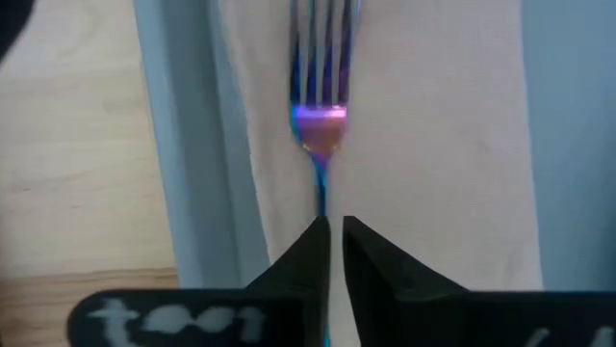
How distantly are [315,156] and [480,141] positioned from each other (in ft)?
0.255

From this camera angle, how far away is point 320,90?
135mm

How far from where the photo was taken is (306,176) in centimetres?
14.4

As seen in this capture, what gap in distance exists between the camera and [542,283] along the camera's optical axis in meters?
0.152

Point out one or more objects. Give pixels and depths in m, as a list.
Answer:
- napkin [434,145]: 0.142 m
- fork [320,125]: 0.136 m

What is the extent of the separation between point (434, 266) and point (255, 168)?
9.6 centimetres

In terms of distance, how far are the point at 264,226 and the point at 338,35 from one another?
9.0 cm

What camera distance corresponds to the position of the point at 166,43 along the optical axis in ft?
0.406

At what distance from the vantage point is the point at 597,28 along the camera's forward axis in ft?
0.477

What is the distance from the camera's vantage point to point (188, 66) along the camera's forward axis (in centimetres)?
13.0

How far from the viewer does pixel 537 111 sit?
146mm

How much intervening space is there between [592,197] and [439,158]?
0.278 feet

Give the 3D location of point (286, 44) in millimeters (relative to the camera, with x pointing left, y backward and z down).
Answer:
(11, -134, -57)

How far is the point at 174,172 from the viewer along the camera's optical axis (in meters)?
0.130

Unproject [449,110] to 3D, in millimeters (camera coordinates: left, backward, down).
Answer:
(-63, -141, -30)
